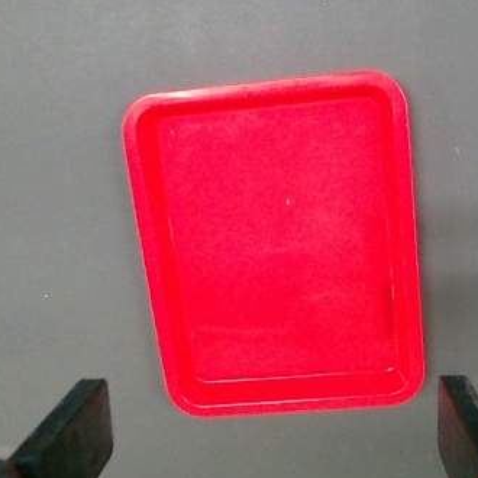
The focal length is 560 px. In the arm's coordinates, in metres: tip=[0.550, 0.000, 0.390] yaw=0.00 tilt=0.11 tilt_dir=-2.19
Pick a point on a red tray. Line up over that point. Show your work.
Red tray: pixel (280, 239)
Where the gripper would land: (326, 193)
Error right in the picture ≈ -0.047 m
Error up in the picture ≈ -0.046 m
Picture right, in the arm's axes = (cos(yaw), sin(yaw)) = (cos(0.00), sin(0.00)) = (1.000, 0.000)
Picture up, in the arm's axes = (-sin(yaw), cos(yaw)) = (0.000, 1.000)
Move = error right × picture right + error up × picture up = -0.047 × (1.000, 0.000) + (-0.046) × (0.000, 1.000) = (-0.047, -0.046) m
Target = tip + move = (0.550, 0.000) + (-0.047, -0.046) = (0.503, -0.046) m
Distance to move = √((-0.047)² + (-0.046)²) = 0.066 m
Lined up to begin with (within 0.02 m)? 0.066 ≥ 0.02, so no
